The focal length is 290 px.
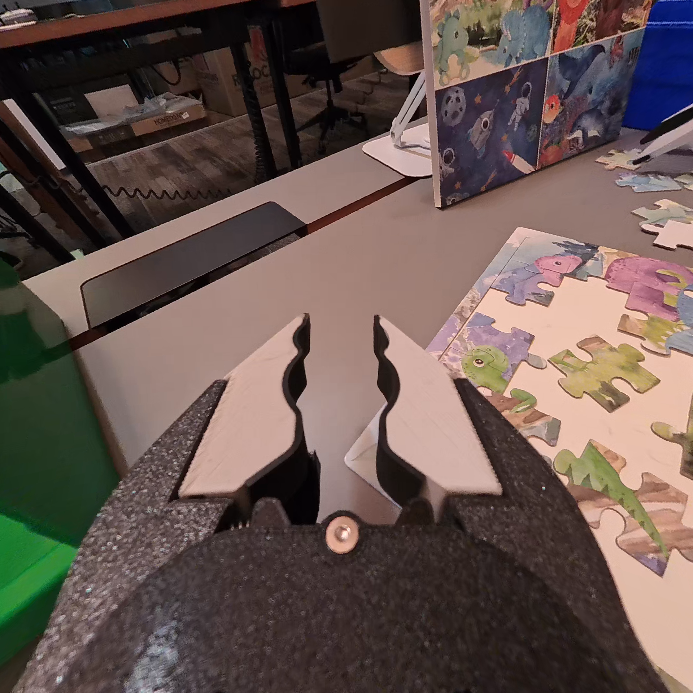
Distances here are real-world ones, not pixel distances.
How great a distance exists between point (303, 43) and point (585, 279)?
2.71 meters

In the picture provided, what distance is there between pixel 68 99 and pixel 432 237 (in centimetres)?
432.2

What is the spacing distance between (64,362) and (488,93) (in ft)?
1.55

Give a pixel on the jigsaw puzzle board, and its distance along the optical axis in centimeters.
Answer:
(585, 442), 17.4 centimeters

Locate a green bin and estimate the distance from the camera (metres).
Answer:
[30, 431], 0.137 metres

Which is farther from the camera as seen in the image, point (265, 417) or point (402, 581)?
point (265, 417)

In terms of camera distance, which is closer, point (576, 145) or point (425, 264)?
point (425, 264)

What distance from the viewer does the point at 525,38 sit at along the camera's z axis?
0.29 meters

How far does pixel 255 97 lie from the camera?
151.3cm

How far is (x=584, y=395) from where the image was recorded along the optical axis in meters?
0.19

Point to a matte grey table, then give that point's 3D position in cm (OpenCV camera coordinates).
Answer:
(337, 270), at (-0.9, -7.9, 30.1)

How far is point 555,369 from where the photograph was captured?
206 mm

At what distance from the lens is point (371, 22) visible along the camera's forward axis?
0.27 meters

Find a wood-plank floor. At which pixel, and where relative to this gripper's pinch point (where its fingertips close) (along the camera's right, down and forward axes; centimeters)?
(180, 165), offset (-141.9, -153.4, 232.9)

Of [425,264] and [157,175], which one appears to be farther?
[157,175]

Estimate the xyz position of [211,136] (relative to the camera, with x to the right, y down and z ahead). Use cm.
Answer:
(-133.7, -207.2, 287.6)

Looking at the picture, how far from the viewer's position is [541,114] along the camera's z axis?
13.43 inches

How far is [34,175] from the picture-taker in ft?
4.16

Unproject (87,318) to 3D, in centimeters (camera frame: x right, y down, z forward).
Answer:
(-26.5, -2.9, 29.8)

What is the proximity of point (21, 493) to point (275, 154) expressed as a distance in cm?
282.2

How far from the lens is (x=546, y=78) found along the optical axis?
12.73 inches
